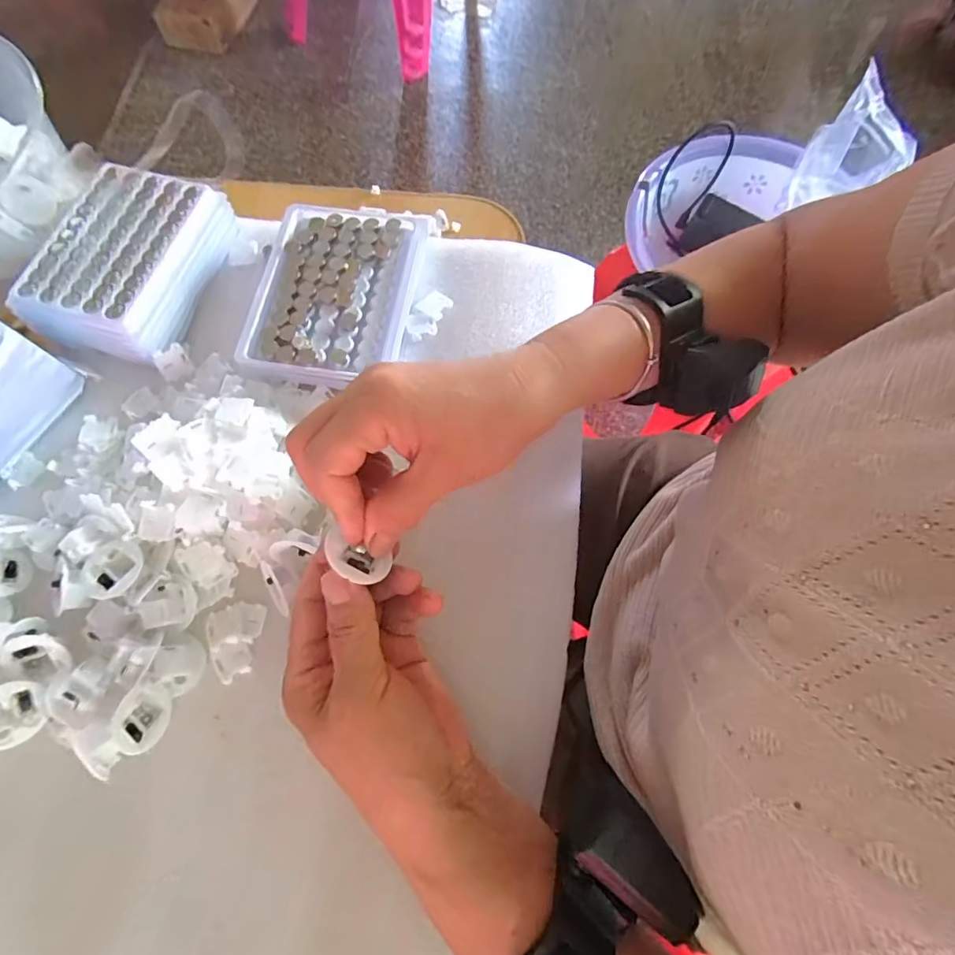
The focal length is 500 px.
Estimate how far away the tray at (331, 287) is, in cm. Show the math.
Edges: (351, 209), (308, 385)
Real size ~ 12.0 cm
Apparent size = sqrt((351 - 308)**2 + (385 - 209)**2) = 181 px
Depth = focal length * real size / apparent size = 500 * 12.0 / 181 = 33.1 cm
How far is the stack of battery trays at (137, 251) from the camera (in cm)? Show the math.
Edges: (172, 176), (76, 348)
Real size ~ 13.4 cm
Apparent size = sqrt((172 - 76)**2 + (348 - 176)**2) = 197 px
Depth = focal length * real size / apparent size = 500 * 13.4 / 197 = 34.0 cm
